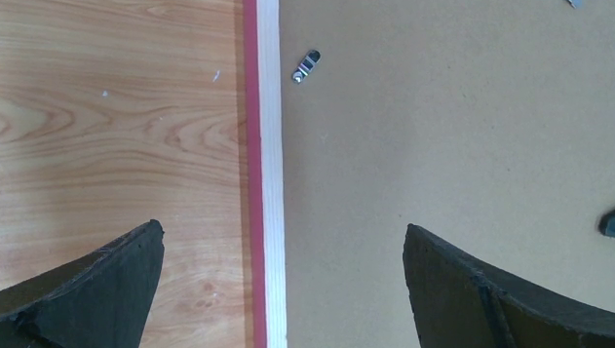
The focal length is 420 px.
Of the point at 99,85 and the point at 242,96, the one in front from the camera's view is the point at 99,85.
In this photo, of the point at 184,262 and the point at 136,324, the more distant one is the point at 184,262.
Looking through the camera, the point at 102,19 is about 217 mm away.
Judging by eye, the point at 183,288 is 248 mm from the camera.
